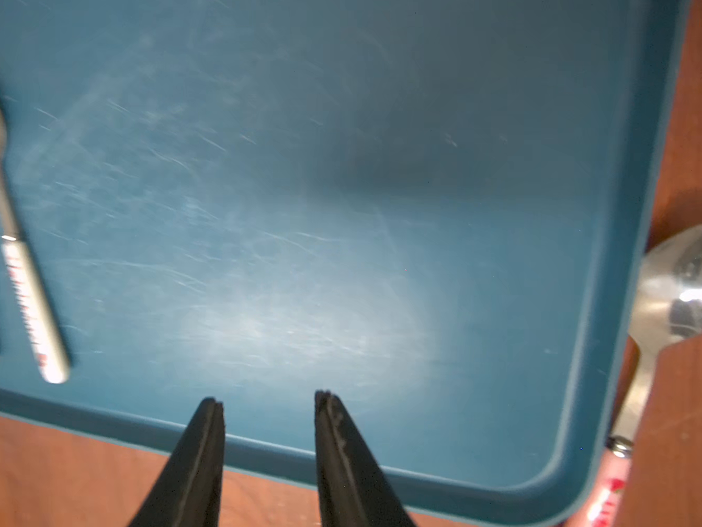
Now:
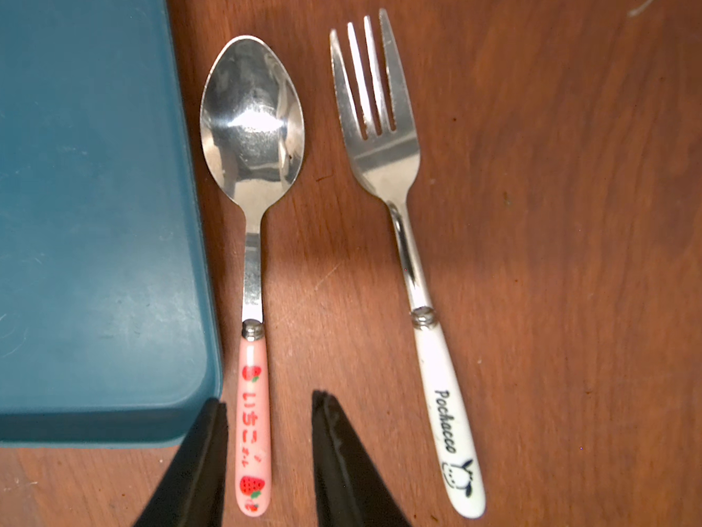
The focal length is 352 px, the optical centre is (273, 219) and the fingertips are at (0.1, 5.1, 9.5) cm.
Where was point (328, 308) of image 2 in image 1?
[689, 440]
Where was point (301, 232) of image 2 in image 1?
[683, 371]
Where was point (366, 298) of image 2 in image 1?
out of view
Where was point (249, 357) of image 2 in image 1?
[614, 470]
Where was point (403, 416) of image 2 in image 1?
out of view
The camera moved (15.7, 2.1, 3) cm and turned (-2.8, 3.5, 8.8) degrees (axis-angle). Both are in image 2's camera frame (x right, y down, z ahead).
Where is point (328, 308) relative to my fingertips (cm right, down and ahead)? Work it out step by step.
Match in image 1: (689, 440)
Lens distortion: small
Corrected for the turn = (689, 440) rotated by (2.8, -3.5, -8.8) degrees = (657, 345)
Shift in x = 657 - 328 = 329 px
Pixels from centre = 657 - 273 = 384 px
Depth = (focal length · move right - pixels from centre · move ahead) / shift = (352 · 15.7 - 384 · 3) / 329 = (5526.4 - 1152) / 329 = 4374.4 / 329 = 13.3 cm
Right of the camera ≈ 2.1 cm
Down from the camera ≈ 3.1 cm
From the fingertips = (right, down, depth) - fingertips = (2.1, 3.1, 13.3) - (0.1, 5.1, 9.5) = (2.0, -2.0, 3.8) cm
If I closed now, would that point be between the fingertips? no
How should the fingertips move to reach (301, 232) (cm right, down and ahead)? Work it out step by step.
Match in image 1: (683, 371)
Lens distortion: small
Corrected for the turn = (683, 371) rotated by (2.8, -3.5, -8.8) degrees = (646, 285)
Shift in x = 646 - 301 = 345 px
Pixels from centre = 646 - 273 = 373 px
Depth = (focal length · move right - pixels from centre · move ahead) / shift = (352 · 15.7 - 373 · 3) / 345 = (5526.4 - 1119) / 345 = 4407.4 / 345 = 12.8 cm
Right of the camera = (x - centre x) · depth / focal length = (301 - 273) · 12.8 / 352 = 1.0 cm
Down from the camera = (y - centre y) · depth / focal length = (232 - 219) · 12.8 / 352 = 0.5 cm
From the fingertips = (right, down, depth) - fingertips = (1.0, 0.5, 12.8) - (0.1, 5.1, 9.5) = (0.9, -4.6, 3.3) cm
If I closed now, would that point be between the fingertips? no
